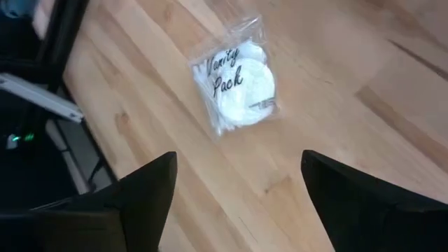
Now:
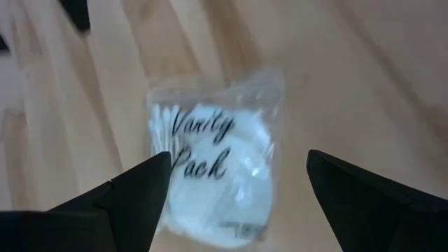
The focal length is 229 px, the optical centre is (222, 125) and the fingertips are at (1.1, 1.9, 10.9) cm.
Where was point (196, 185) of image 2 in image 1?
[230, 93]
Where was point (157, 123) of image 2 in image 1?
[198, 75]
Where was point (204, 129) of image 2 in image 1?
[224, 62]
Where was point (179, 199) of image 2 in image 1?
[223, 106]
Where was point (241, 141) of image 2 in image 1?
[246, 58]
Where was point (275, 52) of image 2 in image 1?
out of view
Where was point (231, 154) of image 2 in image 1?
[242, 67]
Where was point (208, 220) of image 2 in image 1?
[243, 109]
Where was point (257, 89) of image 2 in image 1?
[247, 26]
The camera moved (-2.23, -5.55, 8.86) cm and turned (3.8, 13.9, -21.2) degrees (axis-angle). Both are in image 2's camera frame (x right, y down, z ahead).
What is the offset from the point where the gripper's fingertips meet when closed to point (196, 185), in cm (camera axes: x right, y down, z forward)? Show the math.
Match in image 1: (230, 93)
Lens distortion: small
Without the rotation = (230, 93) rotated by (-3.8, -13.9, 21.2) degrees = (184, 103)
Shift in y = 103 - 185 = -82 px
Pixels from centre = 103 - 125 = -22 px
Depth = (focal length * move down - pixels from centre * move ahead) / shift = (229 * (-5.55) - (-22) * 8.86) / (-82) = (-1270.95 - (-194.92)) / (-82) = -1076.03 / (-82) = 13.1 cm
Right of the camera = (x - centre x) * depth / focal length = (196 - 222) * 13.1 / 229 = -1.5 cm
Down from the camera = (y - centre y) * depth / focal length = (185 - 125) * 13.1 / 229 = 3.4 cm
From the fingertips = (right, down, depth) - fingertips = (-1.5, 3.4, 13.1) - (1.1, 1.9, 10.9) = (-2.6, 1.5, 2.2) cm
Is that point where the fingertips would close? no
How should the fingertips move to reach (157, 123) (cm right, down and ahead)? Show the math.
Match in image 1: (198, 75)
Lens distortion: small
Without the rotation = (198, 75) rotated by (-3.8, -13.9, 21.2) degrees = (159, 73)
Shift in y = 73 - 123 = -50 px
Pixels from centre = 73 - 125 = -52 px
Depth = (focal length * move down - pixels from centre * move ahead) / shift = (229 * (-5.55) - (-52) * 8.86) / (-50) = (-1270.95 - (-460.72)) / (-50) = -810.23 / (-50) = 16.2 cm
Right of the camera = (x - centre x) * depth / focal length = (157 - 222) * 16.2 / 229 = -4.6 cm
Down from the camera = (y - centre y) * depth / focal length = (123 - 125) * 16.2 / 229 = -0.1 cm
From the fingertips = (right, down, depth) - fingertips = (-4.6, -0.1, 16.2) - (1.1, 1.9, 10.9) = (-5.7, -2.0, 5.3) cm
Is that point where the fingertips would close? no
